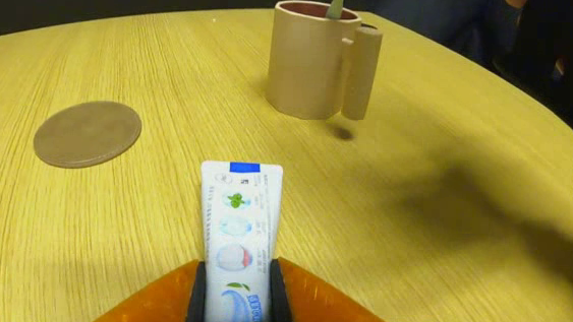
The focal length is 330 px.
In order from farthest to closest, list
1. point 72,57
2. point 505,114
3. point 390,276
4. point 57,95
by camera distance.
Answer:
point 505,114
point 72,57
point 57,95
point 390,276

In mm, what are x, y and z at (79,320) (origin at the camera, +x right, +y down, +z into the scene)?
(-96, 93, 118)

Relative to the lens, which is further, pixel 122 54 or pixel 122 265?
pixel 122 54

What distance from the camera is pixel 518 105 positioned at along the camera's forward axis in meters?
0.42

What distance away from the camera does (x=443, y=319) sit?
15.2cm

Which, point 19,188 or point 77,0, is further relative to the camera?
point 77,0

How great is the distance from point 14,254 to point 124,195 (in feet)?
0.28

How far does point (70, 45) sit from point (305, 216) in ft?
1.37

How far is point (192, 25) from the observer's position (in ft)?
1.50

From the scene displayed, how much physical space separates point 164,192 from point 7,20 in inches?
20.50

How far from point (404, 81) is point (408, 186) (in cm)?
21.7

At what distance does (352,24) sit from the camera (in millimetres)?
236

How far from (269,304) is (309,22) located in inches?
8.47

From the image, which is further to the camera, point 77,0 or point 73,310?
point 77,0

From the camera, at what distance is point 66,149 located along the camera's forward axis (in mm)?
206

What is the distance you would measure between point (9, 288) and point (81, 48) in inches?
14.83

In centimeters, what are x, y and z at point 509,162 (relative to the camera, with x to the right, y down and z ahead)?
(23.8, 0.7, 28.8)

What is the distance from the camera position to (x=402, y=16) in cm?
72.2

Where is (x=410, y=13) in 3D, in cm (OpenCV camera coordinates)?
(33.7, -41.8, 72.1)

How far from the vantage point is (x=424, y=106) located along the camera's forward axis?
349 mm

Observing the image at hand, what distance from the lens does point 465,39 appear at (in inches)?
33.19

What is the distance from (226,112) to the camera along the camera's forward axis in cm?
27.9

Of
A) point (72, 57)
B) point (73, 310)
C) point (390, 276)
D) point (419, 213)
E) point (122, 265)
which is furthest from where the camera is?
point (72, 57)
